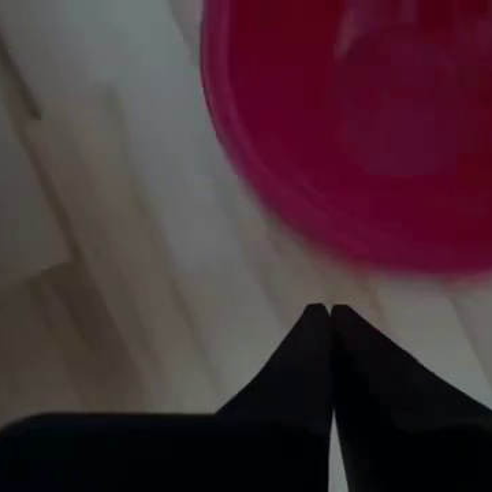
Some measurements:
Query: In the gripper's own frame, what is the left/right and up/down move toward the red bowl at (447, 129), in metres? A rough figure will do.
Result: Right by 0.04m; up by 0.04m.
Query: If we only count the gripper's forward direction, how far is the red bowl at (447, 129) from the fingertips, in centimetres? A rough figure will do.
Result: 5cm.
